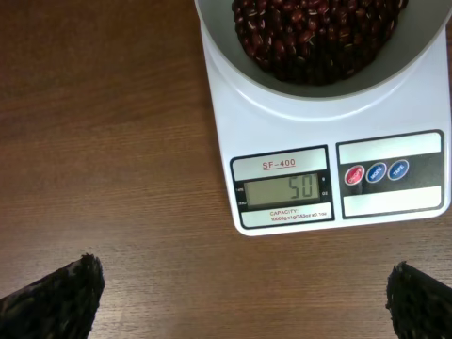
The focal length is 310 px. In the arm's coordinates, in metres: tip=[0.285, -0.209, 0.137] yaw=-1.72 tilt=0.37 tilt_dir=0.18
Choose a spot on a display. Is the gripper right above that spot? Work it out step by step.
Display: pixel (295, 188)
Where the gripper would land: (271, 197)
Error right in the picture: about 0.017 m
Error up in the picture: about 0.008 m
Picture right, in the arm's axes = (cos(yaw), sin(yaw)) = (cos(-1.72), sin(-1.72)) = (-0.149, -0.989)
Picture up, in the arm's axes = (-sin(yaw), cos(yaw)) = (0.989, -0.149)
Move = error right * picture right + error up * picture up = 0.017 * (-0.149, -0.989) + 0.008 * (0.989, -0.149) = (0.005, -0.018) m
New position = tip + move = (0.285, -0.209) + (0.005, -0.018) = (0.290, -0.227) m
Distance to move = sqrt(0.005^2 + (-0.018)^2) = 0.019 m
Lined up (within 0.02 m)? 0.019 < 0.02, so yes
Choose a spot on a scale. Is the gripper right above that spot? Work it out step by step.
Scale: pixel (337, 163)
Where the gripper would land: (271, 197)
Error right in the picture: about 0.045 m
Error up in the picture: about 0.027 m
Picture right, in the arm's axes = (cos(yaw), sin(yaw)) = (cos(-1.72), sin(-1.72)) = (-0.149, -0.989)
Picture up, in the arm's axes = (-sin(yaw), cos(yaw)) = (0.989, -0.149)
Move = error right * picture right + error up * picture up = 0.045 * (-0.149, -0.989) + 0.027 * (0.989, -0.149) = (0.020, -0.049) m
New position = tip + move = (0.285, -0.209) + (0.020, -0.049) = (0.305, -0.258) m
Distance to move = sqrt(0.020^2 + (-0.049)^2) = 0.053 m
Lined up (within 0.02 m)? 0.053 >= 0.02, so no
